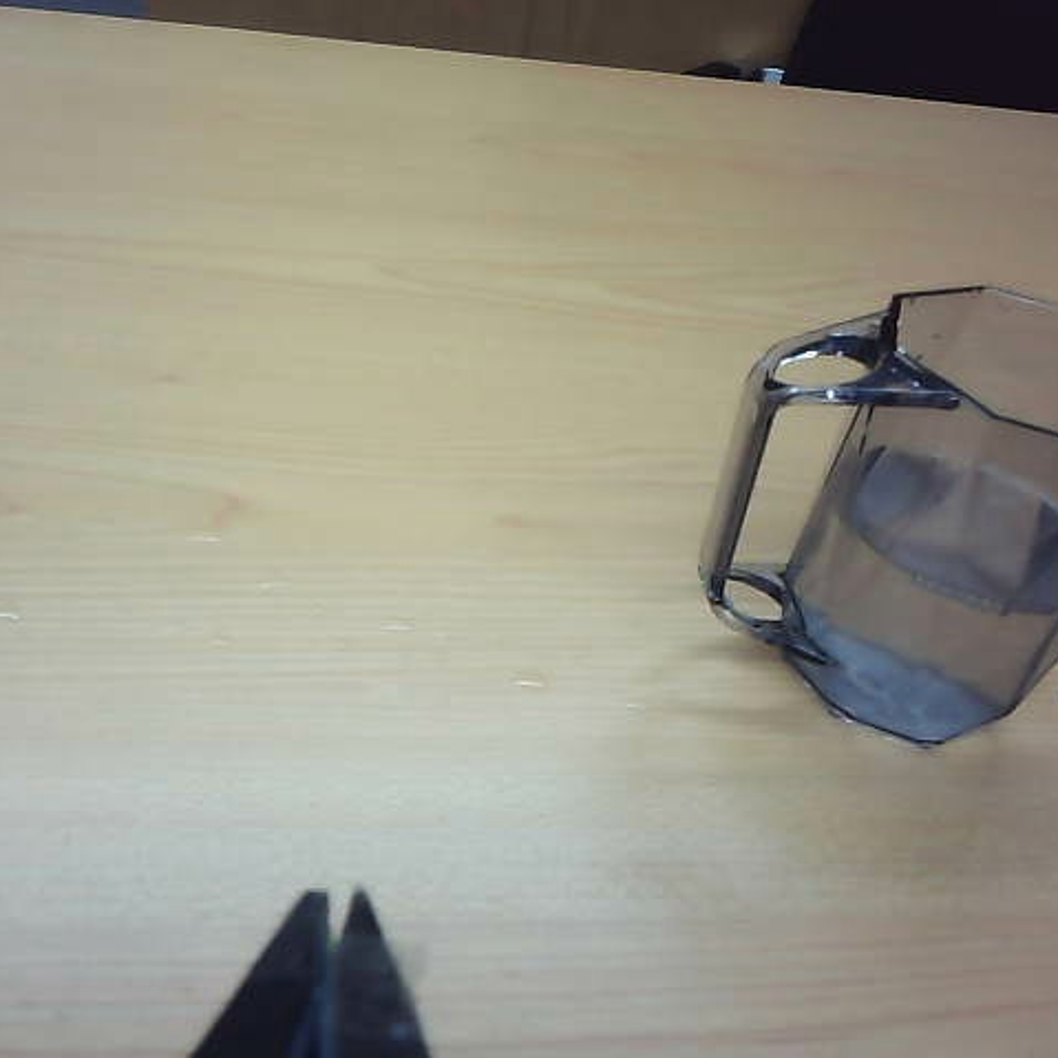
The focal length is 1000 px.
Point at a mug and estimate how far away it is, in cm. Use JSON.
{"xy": [946, 540], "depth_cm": 24.3}
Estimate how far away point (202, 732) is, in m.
0.260
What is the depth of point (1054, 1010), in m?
0.224
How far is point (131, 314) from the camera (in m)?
0.431
